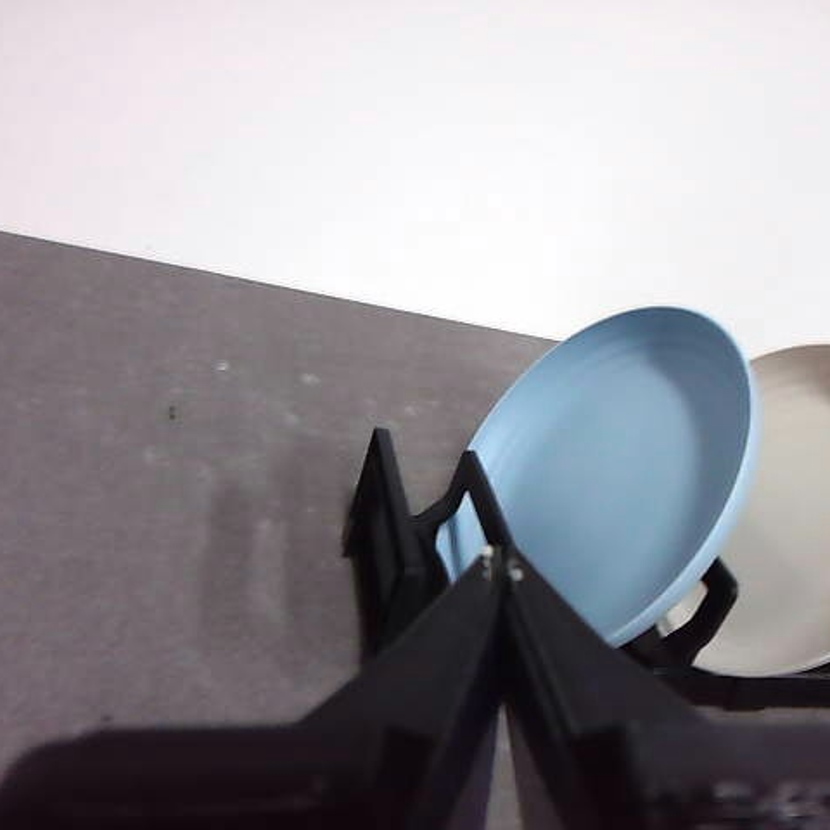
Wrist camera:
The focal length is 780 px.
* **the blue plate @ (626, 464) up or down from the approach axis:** down
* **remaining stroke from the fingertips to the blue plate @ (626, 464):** 0.257 m
